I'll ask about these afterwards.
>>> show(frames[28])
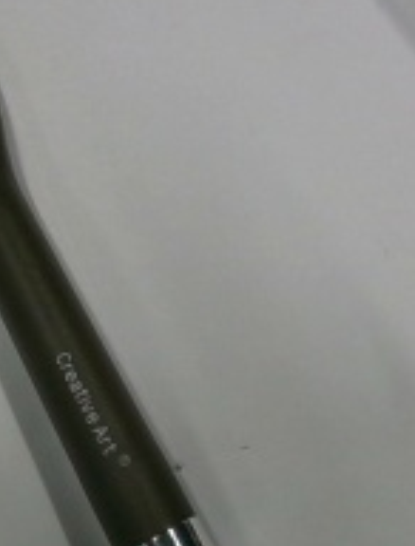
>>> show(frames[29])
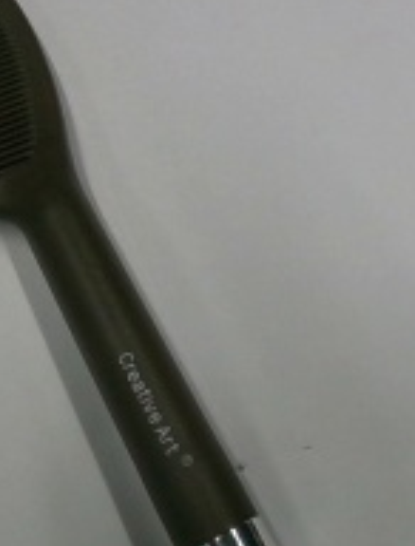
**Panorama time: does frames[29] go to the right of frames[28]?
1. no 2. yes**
1. no

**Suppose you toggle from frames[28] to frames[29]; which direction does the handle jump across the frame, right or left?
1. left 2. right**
2. right

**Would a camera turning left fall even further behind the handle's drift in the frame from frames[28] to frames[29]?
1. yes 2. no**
1. yes

